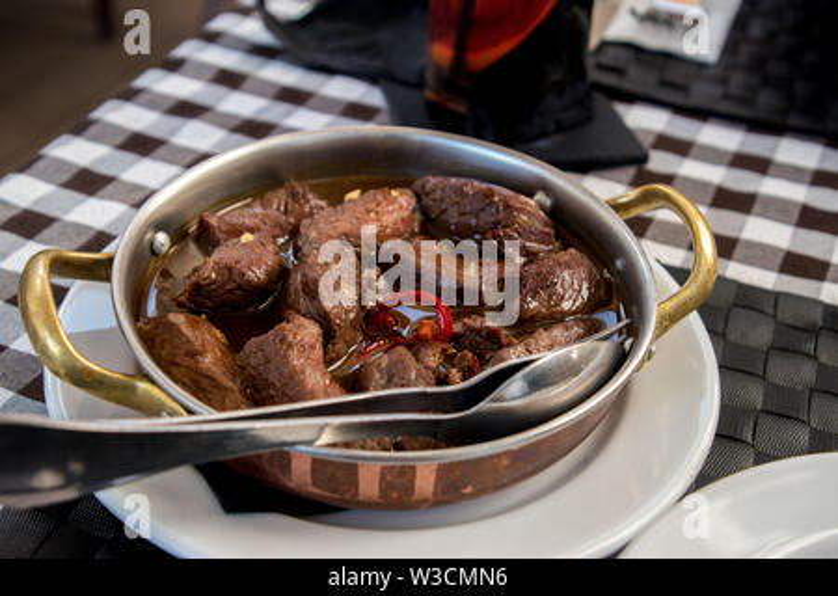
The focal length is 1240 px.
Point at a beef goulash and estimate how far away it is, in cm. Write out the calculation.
Location: (388, 343)
Endpoints: (138, 317), (608, 272)
Apparent span = sqrt((608 - 138)^2 + (317 - 272)^2) = 472 px
Real span: about 14.6 cm
Depth = focal length * real span / apparent span = 1240 * 14.6 / 472 = 38.4 cm
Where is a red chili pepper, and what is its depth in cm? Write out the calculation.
Location: (427, 300)
Endpoints: (395, 293), (453, 328)
Apparent span = sqrt((453 - 395)^2 + (328 - 293)^2) = 68 px
Real span: about 2.1 cm
Depth = focal length * real span / apparent span = 1240 * 2.1 / 68 = 38.3 cm
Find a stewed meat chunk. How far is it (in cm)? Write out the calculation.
Location: (347, 230)
Endpoints: (326, 358), (380, 189)
Apparent span = sqrt((380 - 326)^2 + (358 - 189)^2) = 177 px
Real span: about 5.7 cm
Depth = focal length * real span / apparent span = 1240 * 5.7 / 177 = 39.9 cm
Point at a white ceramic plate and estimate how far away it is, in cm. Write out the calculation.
Location: (470, 528)
Endpoints: (101, 494), (699, 466)
Apparent span = sqrt((699 - 101)^2 + (494 - 466)^2) = 599 px
Real span: about 16.3 cm
Depth = focal length * real span / apparent span = 1240 * 16.3 / 599 = 33.7 cm
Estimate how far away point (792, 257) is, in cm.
47.5
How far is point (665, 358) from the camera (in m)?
0.381
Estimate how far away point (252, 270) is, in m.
0.381
